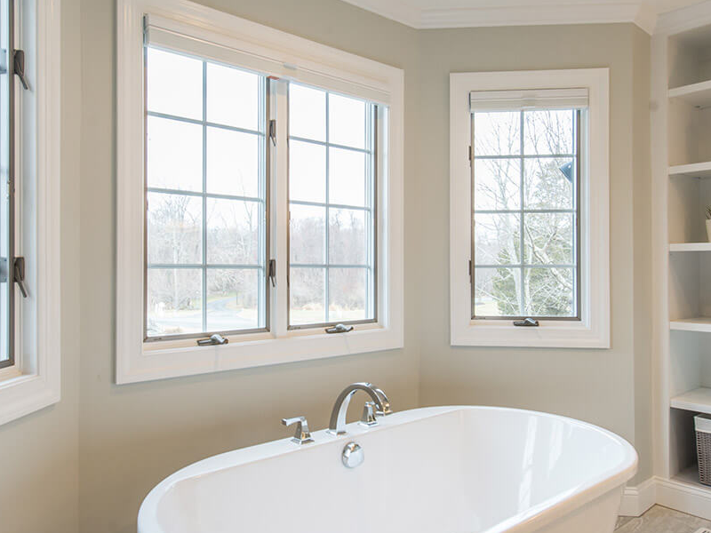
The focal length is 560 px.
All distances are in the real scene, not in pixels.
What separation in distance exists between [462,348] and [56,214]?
1.99 meters

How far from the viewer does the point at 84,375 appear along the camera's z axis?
183 cm

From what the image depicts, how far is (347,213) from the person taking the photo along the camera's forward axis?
2672 millimetres

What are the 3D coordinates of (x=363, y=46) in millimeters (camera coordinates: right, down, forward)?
(35, -1055, 2642)

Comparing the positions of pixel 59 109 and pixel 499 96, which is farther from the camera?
pixel 499 96

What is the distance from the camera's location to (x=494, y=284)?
2930mm

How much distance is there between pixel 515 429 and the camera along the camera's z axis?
2.37 m

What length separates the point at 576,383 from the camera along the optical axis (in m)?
2.85

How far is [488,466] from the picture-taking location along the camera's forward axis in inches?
93.7

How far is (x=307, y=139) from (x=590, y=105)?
4.75ft

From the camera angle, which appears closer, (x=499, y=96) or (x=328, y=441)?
(x=328, y=441)

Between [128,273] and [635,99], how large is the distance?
2.56 m

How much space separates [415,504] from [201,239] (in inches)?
52.8

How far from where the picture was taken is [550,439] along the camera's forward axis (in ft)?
7.53

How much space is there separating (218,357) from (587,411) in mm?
1878

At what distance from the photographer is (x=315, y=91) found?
2.54 m

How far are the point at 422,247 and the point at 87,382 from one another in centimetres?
170

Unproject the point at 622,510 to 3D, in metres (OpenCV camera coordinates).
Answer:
(1.33, 1.21, 2.83)

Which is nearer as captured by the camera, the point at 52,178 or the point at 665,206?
the point at 52,178

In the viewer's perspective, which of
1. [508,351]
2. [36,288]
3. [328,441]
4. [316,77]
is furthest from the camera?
[508,351]

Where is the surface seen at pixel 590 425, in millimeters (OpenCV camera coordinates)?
(910, 617, 2192)

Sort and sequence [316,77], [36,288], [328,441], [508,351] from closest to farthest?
[36,288], [328,441], [316,77], [508,351]

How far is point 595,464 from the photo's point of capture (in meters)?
2.10
